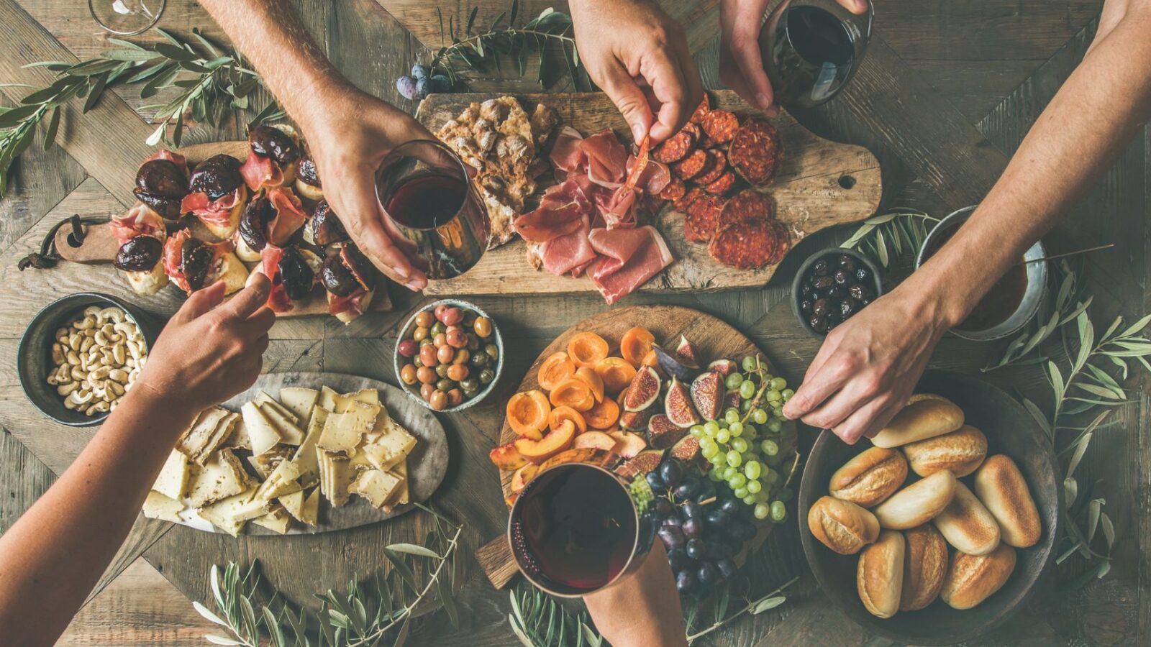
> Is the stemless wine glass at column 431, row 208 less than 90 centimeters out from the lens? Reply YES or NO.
YES
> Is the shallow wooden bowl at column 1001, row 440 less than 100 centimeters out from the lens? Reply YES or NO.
YES
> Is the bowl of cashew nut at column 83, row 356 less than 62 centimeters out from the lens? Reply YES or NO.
NO
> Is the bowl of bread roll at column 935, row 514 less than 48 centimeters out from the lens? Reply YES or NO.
NO
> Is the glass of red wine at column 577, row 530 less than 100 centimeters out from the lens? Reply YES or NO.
YES
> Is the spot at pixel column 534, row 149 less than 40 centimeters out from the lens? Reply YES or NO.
NO
